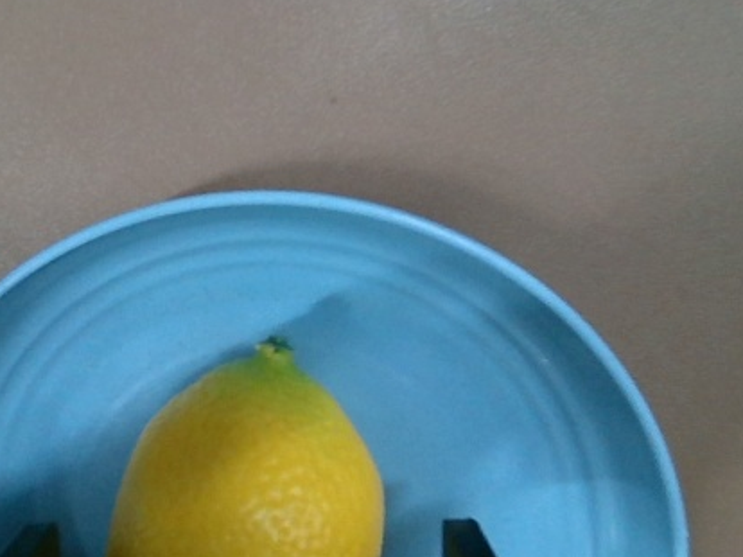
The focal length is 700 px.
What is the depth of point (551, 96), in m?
0.159
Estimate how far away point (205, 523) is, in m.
0.127
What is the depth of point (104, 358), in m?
0.169
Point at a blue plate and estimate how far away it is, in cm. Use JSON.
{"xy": [496, 412], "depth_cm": 16.5}
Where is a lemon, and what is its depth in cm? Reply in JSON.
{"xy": [244, 547], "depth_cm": 12.5}
